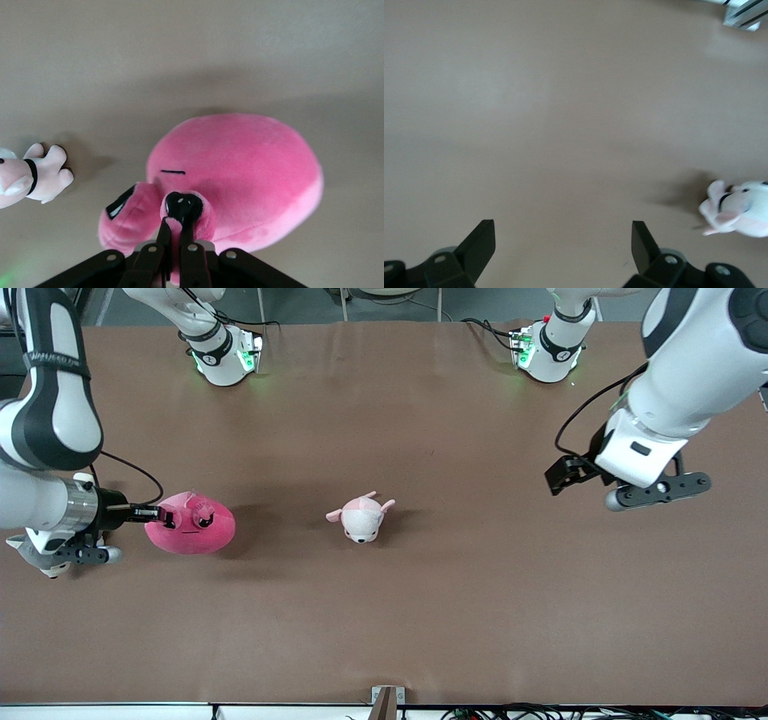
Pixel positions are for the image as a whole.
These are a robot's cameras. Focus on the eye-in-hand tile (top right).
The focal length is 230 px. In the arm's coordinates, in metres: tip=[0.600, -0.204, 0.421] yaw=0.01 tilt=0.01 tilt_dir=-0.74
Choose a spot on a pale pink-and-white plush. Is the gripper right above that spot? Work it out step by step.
Pale pink-and-white plush: pixel (739, 209)
Going straight down, the gripper lands at: (573, 156)
Error right in the picture ≈ 0.326 m
Error up in the picture ≈ -0.092 m
Picture right, in the arm's axes = (cos(yaw), sin(yaw)) = (cos(0.01), sin(0.01)) = (1.000, 0.010)
Picture up, in the arm's axes = (-sin(yaw), cos(yaw)) = (-0.010, 1.000)
Move = error right · picture right + error up · picture up = 0.326 · (1.000, 0.010) + (-0.092) · (-0.010, 1.000) = (0.327, -0.089) m
Goal = tip + move = (0.600, -0.204) + (0.327, -0.089) = (0.927, -0.293) m
Length of the move = √(0.327² + (-0.089)²) = 0.339 m
Lined up (within 0.02 m)? 0.339 ≥ 0.02, so no
